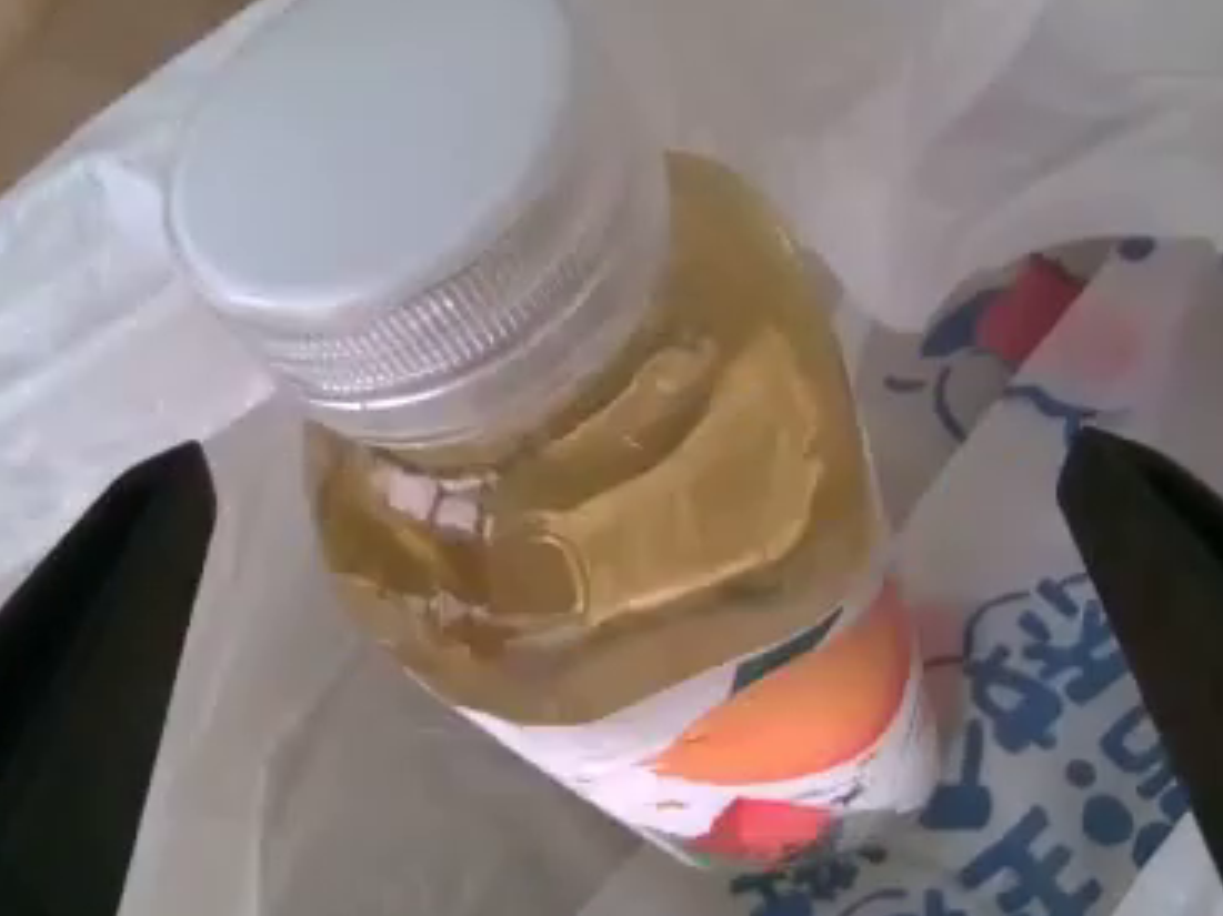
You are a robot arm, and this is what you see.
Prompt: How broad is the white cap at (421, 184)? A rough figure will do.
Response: roughly 3cm

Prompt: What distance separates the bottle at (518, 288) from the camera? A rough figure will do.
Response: roughly 7cm

